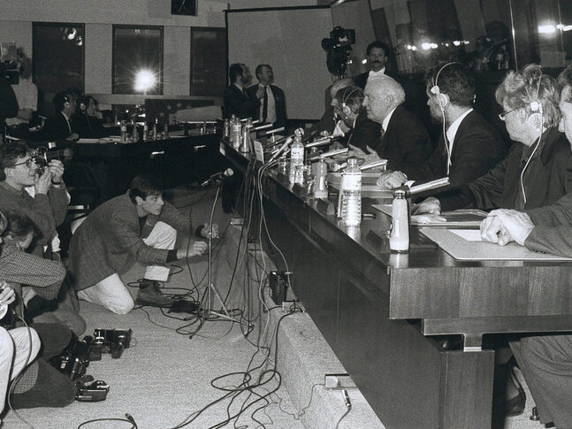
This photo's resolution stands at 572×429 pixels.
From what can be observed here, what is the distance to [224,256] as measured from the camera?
18.8 feet

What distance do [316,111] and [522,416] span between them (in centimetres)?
906

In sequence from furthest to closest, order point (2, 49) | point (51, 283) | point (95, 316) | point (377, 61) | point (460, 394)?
point (2, 49), point (377, 61), point (95, 316), point (51, 283), point (460, 394)

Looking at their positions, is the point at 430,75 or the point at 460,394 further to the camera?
the point at 430,75

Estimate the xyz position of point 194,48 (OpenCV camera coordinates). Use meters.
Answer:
(-1.46, -2.67, 12.76)

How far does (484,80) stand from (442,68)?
2.62 meters

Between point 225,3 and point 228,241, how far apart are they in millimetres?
7911

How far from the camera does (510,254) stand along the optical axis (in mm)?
1943

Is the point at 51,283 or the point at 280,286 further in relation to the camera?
the point at 280,286

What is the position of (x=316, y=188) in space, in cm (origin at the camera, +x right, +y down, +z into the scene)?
(12, -10, 314)

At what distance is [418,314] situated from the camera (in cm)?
181

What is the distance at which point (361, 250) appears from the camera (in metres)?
2.12

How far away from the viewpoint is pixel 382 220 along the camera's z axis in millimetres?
2511

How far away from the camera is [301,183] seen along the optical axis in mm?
3595

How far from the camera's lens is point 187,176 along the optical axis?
9.03m

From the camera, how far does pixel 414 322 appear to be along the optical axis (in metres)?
1.98

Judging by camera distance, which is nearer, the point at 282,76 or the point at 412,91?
the point at 412,91

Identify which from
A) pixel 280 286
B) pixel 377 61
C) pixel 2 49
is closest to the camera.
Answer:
pixel 280 286

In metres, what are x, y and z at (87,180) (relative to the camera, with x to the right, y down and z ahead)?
(-1.63, -0.28, 6.50)

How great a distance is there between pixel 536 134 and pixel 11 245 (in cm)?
200

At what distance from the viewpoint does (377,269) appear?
196cm

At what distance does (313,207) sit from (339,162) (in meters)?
1.26

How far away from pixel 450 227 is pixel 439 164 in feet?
4.85
